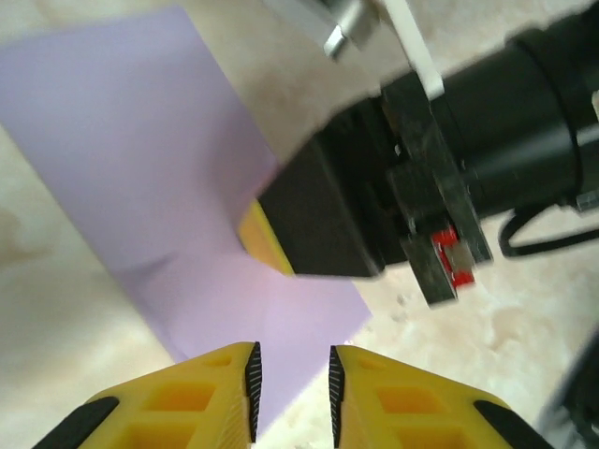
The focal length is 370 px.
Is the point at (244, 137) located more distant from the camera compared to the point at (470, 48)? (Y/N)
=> N
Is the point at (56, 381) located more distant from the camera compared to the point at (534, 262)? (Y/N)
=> N
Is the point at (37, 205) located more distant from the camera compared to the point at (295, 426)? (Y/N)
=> N
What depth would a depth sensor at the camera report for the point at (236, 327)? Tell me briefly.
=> Depth: 0.177 m.
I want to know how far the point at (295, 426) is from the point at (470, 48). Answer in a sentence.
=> They're about 0.298 m apart.
